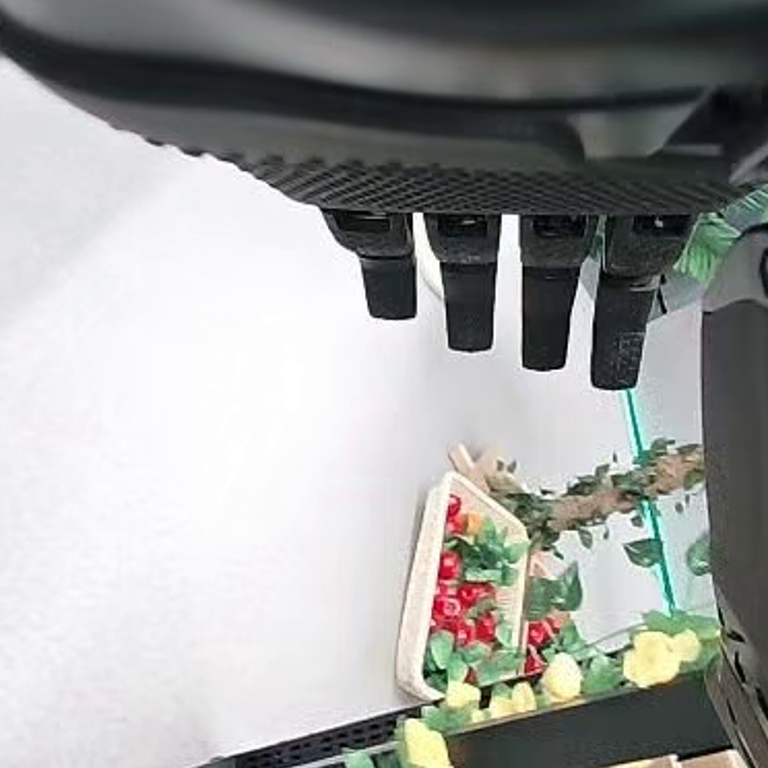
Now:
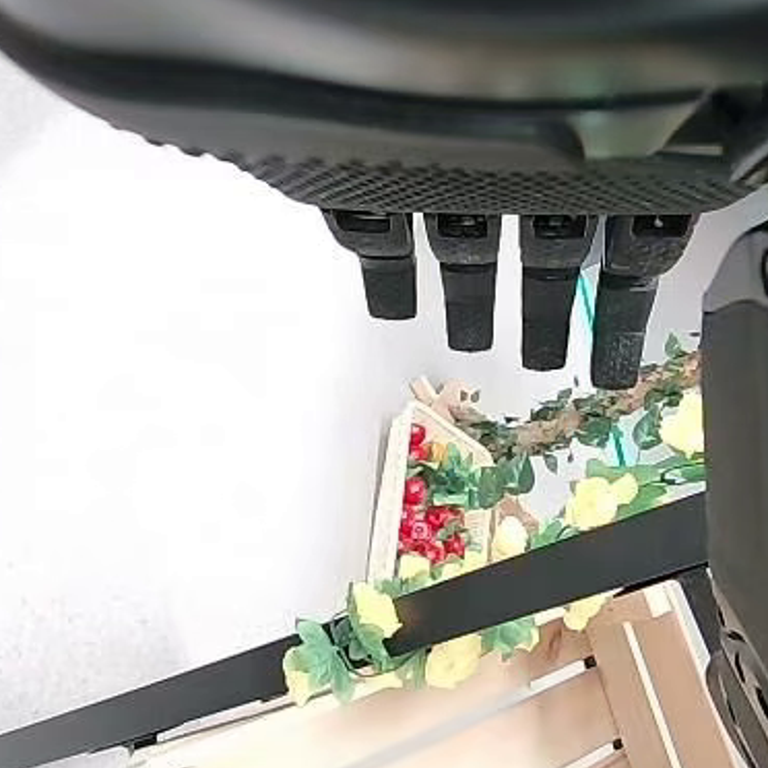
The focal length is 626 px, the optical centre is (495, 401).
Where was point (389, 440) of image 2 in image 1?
[425, 512]
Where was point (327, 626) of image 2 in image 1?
[375, 759]
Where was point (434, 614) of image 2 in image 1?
[485, 758]
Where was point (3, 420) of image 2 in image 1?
[65, 492]
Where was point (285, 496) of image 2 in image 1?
[322, 569]
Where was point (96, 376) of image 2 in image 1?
[154, 449]
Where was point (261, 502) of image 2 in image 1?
[298, 576]
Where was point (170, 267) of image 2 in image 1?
[230, 341]
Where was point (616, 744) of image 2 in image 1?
out of view
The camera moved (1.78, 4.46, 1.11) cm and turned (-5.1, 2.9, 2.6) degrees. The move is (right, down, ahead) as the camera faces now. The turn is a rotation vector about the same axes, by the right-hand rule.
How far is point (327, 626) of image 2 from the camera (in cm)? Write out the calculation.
In image 1: (375, 759)
Lens distortion: small
With the camera's turn undone = (375, 759) rotated by (5.1, -2.9, -2.6) degrees = (363, 697)
Shift in y = 697 − 626 = 71 px
Pixels from centre = 697 − 401 = 296 px
Depth = (focal length × move down − pixels from centre × move ahead) / shift = (626 × 4.46 − 296 × 1.11) / 71 = (2791.96 − 328.56) / 71 = 2463.4 / 71 = 34.7 cm
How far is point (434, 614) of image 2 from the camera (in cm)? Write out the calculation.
In image 1: (485, 758)
Lens distortion: small
With the camera's turn undone = (485, 758) rotated by (5.1, -2.9, -2.6) degrees = (469, 689)
Shift in y = 689 − 614 = 75 px
Pixels from centre = 689 − 401 = 288 px
Depth = (focal length × move down − pixels from centre × move ahead) / shift = (626 × 4.46 − 288 × 1.11) / 75 = (2791.96 − 319.68) / 75 = 2472.28 / 75 = 33.0 cm
